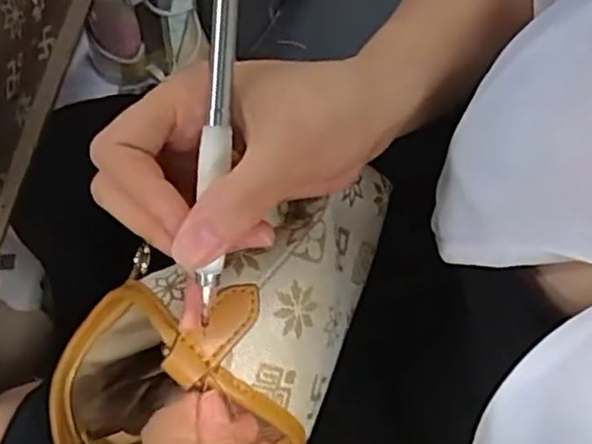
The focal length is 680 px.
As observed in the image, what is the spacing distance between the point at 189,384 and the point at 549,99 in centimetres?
16.8

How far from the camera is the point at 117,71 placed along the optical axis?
0.864 m

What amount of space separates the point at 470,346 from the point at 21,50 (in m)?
0.359

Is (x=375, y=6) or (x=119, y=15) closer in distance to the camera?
(x=119, y=15)

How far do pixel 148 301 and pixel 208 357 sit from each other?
0.123 ft

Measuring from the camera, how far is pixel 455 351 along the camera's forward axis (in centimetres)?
50.2

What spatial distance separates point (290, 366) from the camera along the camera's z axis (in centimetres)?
28.5

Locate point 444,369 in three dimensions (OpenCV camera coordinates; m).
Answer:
(0.104, 0.104, 0.499)

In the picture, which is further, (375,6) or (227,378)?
(375,6)

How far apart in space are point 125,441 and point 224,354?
0.117 m

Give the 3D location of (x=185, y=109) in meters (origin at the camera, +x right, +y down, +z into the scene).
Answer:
(-0.040, -0.041, 0.246)

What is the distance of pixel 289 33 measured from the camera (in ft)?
3.541

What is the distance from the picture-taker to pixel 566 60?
0.796 feet

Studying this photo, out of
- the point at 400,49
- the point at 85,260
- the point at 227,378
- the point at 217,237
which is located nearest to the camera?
the point at 217,237

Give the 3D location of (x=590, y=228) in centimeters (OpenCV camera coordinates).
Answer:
(8.9, 0.2, 21.7)

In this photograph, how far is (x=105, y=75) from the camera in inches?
34.13

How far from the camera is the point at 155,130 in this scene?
0.242 metres

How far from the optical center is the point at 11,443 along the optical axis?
366 mm

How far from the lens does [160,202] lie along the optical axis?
238 millimetres

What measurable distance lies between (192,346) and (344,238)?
9.6 centimetres

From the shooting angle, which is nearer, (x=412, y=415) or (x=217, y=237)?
(x=217, y=237)

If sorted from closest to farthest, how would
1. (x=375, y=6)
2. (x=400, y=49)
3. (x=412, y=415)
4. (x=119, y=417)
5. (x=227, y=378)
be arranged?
(x=227, y=378), (x=400, y=49), (x=119, y=417), (x=412, y=415), (x=375, y=6)

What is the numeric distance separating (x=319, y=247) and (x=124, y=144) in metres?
0.098
